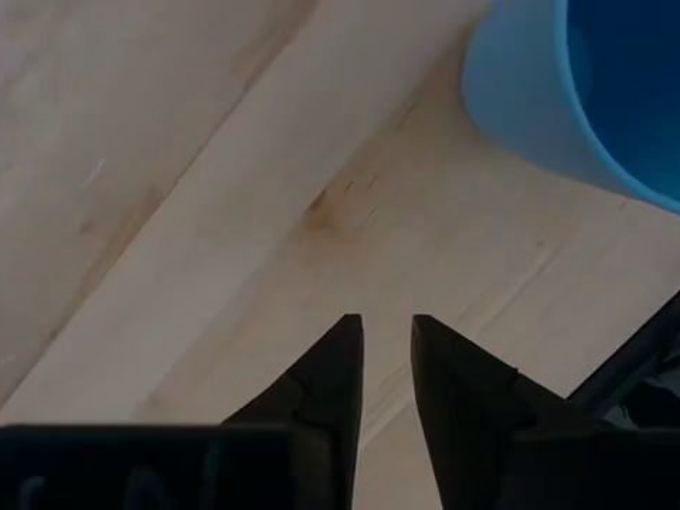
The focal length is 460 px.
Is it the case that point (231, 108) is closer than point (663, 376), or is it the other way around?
point (231, 108)

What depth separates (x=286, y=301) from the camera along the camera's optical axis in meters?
0.200

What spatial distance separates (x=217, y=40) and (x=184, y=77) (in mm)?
19

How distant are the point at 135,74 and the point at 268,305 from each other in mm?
105

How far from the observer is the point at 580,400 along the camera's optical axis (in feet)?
0.724

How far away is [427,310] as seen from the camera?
0.204 meters

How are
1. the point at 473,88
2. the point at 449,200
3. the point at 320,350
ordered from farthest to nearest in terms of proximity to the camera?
the point at 449,200 > the point at 473,88 > the point at 320,350

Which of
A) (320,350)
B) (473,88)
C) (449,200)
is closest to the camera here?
(320,350)

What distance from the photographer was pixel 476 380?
0.070 m

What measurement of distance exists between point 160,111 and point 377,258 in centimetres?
10.4

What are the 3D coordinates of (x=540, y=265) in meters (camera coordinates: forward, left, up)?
(0.201, -0.089, -0.005)

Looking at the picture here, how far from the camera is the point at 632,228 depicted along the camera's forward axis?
0.199m

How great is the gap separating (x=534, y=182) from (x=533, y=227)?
0.064 feet

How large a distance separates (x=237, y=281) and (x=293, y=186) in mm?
47

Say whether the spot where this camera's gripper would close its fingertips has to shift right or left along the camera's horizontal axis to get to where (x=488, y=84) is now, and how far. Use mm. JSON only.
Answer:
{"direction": "right", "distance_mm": 33}

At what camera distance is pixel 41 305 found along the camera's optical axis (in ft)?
0.640

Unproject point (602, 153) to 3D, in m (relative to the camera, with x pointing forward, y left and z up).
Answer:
(0.084, -0.049, 0.019)

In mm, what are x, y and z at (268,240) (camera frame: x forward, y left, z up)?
(193, 30, 6)

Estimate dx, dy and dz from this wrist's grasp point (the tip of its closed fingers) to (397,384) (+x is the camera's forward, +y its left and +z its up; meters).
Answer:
(0.103, -0.015, -0.040)

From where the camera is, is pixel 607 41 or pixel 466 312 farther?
pixel 466 312

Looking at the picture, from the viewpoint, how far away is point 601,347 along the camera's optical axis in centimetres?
21.3

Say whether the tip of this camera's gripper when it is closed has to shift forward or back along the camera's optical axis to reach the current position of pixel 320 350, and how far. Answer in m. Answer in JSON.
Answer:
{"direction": "back", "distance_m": 0.026}

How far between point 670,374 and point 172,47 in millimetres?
259

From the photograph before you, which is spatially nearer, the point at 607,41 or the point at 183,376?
the point at 607,41

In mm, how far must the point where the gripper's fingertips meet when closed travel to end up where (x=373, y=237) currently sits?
89

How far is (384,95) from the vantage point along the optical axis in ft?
0.592

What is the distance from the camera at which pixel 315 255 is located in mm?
195
